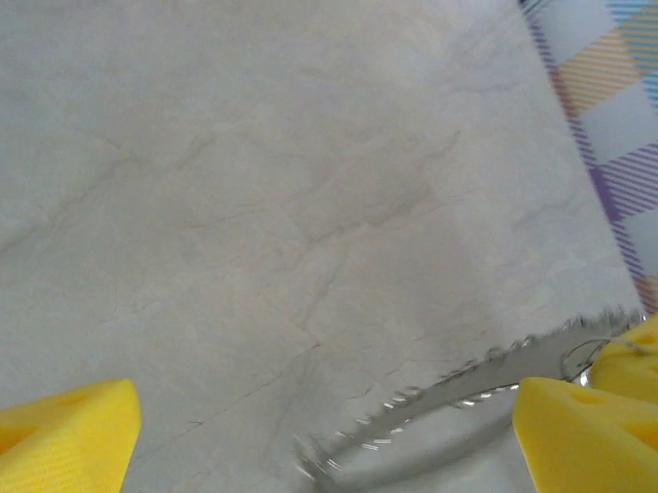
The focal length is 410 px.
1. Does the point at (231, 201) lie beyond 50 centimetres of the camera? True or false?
false
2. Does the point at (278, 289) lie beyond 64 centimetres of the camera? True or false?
false
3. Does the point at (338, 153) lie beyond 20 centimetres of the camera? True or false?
true
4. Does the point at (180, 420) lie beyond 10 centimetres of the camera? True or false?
true
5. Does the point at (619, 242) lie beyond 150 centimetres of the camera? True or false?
false
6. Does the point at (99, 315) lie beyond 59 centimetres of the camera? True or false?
false
